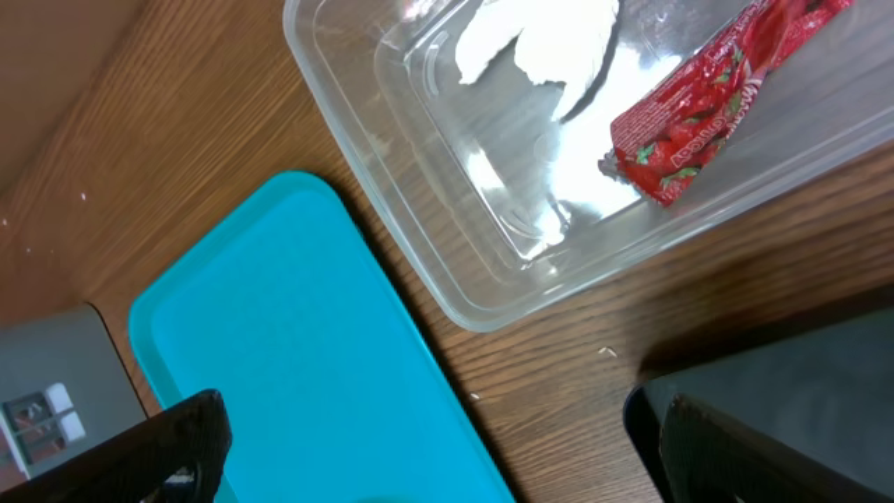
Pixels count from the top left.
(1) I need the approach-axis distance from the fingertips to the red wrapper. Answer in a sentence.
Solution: Ignoring sideways offset, the red wrapper is ahead of the fingertips along the tool axis by 0.149 metres.
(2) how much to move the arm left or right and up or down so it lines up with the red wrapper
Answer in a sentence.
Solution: Depth aside, aligning with the red wrapper needs a move of 0.109 metres right and 0.033 metres up.
